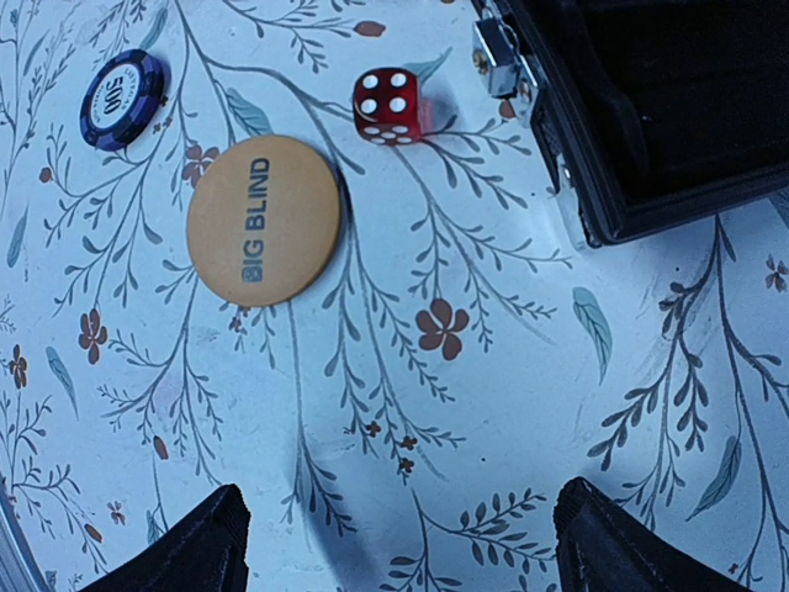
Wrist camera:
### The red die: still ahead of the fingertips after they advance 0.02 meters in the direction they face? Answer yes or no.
yes

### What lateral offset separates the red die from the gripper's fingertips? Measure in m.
It's 0.004 meters left.

